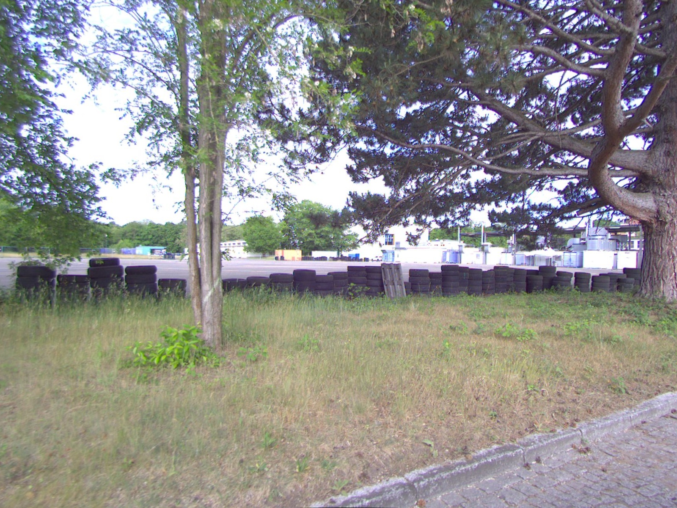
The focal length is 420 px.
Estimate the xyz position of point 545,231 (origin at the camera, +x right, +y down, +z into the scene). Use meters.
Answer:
(8.98, -0.92, 17.83)

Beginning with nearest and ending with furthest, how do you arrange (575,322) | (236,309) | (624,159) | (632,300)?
(575,322) → (236,309) → (632,300) → (624,159)

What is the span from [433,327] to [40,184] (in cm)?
715

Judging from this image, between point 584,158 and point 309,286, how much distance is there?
709cm

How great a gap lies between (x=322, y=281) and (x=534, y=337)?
656 centimetres

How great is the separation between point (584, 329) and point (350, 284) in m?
6.97

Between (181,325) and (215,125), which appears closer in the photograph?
(215,125)

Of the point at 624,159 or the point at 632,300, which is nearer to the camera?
the point at 632,300

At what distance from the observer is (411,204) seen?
1045cm

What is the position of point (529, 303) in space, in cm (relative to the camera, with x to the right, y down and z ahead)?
(467, 116, 1007)

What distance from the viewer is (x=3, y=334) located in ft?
18.5

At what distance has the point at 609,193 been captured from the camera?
1002 centimetres

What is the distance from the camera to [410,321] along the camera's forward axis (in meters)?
7.19

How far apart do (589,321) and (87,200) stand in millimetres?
9310

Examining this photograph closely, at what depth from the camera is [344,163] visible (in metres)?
9.94

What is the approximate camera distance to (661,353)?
5.57 metres

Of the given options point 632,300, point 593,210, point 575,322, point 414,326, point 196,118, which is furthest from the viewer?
point 593,210

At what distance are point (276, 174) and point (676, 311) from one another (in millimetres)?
9149

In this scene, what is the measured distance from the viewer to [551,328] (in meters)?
6.43

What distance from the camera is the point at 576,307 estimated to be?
931 centimetres

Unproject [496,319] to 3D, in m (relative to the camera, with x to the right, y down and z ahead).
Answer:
(2.82, 1.12, 7.34)

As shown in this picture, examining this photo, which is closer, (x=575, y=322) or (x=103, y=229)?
(x=575, y=322)

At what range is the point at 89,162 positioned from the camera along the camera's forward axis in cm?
780
